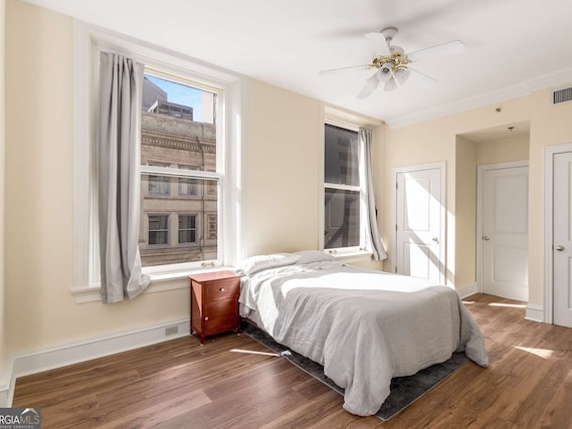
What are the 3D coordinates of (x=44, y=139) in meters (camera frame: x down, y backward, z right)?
(-0.61, -2.53, -1.94)

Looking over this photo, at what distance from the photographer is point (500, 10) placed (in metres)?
2.32

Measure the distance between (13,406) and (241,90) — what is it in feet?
11.0

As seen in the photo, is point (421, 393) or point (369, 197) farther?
point (369, 197)

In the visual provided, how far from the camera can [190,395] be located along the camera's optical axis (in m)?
2.15

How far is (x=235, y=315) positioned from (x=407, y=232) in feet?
10.4

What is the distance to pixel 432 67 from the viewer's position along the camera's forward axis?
3.26 meters

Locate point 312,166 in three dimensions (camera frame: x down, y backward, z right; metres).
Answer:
(-0.68, -4.26, 0.38)

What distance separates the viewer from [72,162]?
2635mm

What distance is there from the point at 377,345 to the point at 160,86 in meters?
3.26

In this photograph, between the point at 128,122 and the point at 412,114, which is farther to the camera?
the point at 412,114

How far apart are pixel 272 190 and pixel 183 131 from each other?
1234 mm

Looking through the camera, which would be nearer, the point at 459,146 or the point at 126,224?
the point at 126,224

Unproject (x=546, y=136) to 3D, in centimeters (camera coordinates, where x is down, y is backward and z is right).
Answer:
(-93, -347, 310)

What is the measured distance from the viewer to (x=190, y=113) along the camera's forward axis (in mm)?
3487

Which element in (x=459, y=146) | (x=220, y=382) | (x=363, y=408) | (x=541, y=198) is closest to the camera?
(x=363, y=408)

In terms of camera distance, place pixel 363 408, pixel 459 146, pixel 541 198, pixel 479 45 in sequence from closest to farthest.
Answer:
pixel 363 408
pixel 479 45
pixel 541 198
pixel 459 146

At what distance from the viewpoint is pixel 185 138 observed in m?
3.43

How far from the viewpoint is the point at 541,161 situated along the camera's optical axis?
3513 mm

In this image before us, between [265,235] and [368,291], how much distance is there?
1.64m

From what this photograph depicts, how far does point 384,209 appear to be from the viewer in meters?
5.23

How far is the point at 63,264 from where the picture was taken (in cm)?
260

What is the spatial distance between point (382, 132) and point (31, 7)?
462 cm
